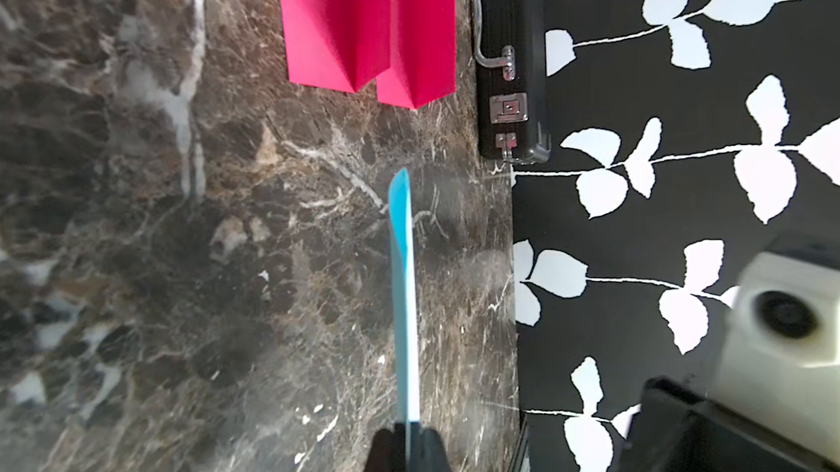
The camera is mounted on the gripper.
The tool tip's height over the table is 7.4 centimetres.
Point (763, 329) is 17.3 centimetres above the table.
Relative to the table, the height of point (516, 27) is 4.7 centimetres.
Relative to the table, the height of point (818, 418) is 19.2 centimetres.
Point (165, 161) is 0.0 centimetres above the table.
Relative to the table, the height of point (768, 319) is 17.4 centimetres.
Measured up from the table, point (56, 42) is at 0.0 centimetres.
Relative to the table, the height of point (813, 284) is 18.4 centimetres.
